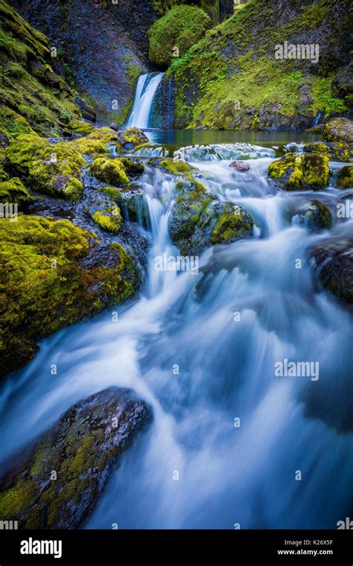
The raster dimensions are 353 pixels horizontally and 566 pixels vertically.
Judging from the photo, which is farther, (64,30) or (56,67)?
(64,30)

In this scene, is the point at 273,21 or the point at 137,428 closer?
the point at 137,428

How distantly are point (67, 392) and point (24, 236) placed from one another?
2.06 m

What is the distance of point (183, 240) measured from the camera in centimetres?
521

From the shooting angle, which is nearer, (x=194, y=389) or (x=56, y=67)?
(x=194, y=389)

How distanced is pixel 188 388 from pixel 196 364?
36 cm

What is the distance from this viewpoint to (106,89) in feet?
68.8

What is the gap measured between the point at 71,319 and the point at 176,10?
31.5 metres

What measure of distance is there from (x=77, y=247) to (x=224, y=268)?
2431 mm

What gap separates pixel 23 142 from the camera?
16.7ft

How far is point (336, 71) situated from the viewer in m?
13.6

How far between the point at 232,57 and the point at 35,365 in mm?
23077

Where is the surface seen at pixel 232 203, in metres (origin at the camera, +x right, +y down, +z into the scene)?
(1.11, -1.56, 5.23)

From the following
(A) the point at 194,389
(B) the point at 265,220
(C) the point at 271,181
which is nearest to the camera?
(A) the point at 194,389

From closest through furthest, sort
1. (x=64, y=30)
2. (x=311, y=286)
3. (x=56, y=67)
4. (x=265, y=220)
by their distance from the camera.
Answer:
1. (x=311, y=286)
2. (x=265, y=220)
3. (x=56, y=67)
4. (x=64, y=30)

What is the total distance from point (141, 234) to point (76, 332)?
2.22 meters

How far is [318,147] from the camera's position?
8.52 metres

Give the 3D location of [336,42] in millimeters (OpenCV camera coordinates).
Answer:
(8202, -12312, 13539)

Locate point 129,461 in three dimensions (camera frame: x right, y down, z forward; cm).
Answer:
(-45, 171, 254)

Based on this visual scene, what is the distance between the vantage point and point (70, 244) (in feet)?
12.2

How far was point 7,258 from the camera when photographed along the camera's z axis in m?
3.05

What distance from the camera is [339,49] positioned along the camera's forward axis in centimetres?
1345

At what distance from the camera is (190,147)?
8766 mm
